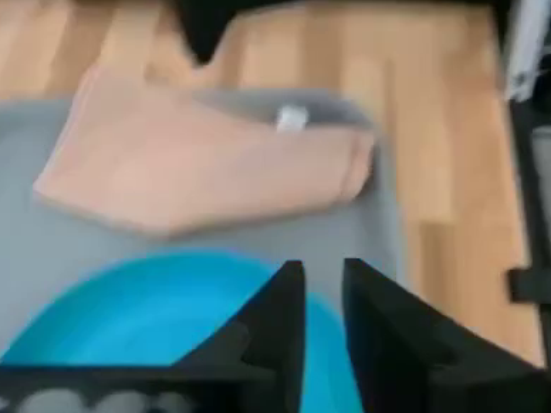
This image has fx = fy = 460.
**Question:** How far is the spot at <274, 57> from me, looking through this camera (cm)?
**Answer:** 42.0 cm

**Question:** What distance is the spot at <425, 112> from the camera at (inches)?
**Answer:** 15.6 in

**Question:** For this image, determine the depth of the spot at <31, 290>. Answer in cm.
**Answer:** 33.3 cm

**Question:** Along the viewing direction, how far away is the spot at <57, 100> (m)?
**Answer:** 0.381 m

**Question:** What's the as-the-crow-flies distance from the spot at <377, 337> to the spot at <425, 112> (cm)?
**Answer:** 35.1 cm

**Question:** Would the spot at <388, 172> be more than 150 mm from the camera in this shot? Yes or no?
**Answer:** yes

